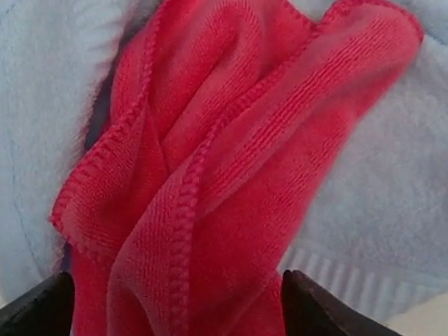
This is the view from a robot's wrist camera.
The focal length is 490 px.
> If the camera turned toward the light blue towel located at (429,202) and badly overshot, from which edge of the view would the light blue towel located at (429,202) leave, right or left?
left
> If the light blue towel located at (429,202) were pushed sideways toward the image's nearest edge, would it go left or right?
right
